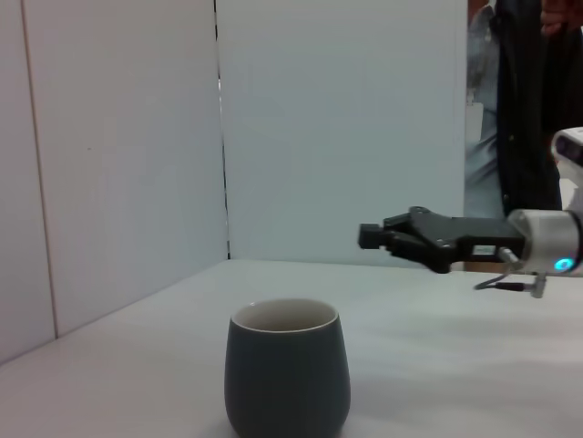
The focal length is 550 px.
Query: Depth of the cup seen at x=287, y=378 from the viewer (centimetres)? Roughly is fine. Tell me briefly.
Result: 37 centimetres, roughly.
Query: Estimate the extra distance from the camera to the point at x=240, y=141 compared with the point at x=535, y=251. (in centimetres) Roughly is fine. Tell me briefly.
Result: Around 49 centimetres deeper.
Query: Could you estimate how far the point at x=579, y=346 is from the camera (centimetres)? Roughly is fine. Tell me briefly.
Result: That's 55 centimetres.
